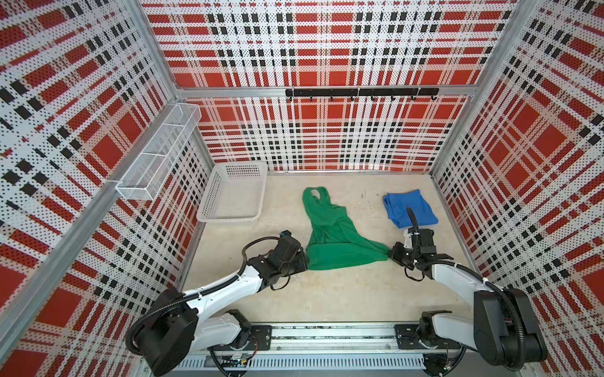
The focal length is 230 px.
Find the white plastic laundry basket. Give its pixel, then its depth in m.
(234, 192), 1.152 m
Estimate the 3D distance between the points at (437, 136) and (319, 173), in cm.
61.5
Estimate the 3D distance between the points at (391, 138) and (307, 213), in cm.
55.3
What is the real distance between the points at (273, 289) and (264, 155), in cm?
72.8
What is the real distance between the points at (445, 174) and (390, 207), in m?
0.383
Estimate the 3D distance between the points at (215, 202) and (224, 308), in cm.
66.0
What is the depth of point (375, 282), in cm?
86.8
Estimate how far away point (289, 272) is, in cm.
71.5
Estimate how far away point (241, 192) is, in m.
1.147
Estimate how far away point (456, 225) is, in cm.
108.2
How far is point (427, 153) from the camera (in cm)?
119.0
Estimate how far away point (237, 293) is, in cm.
53.5
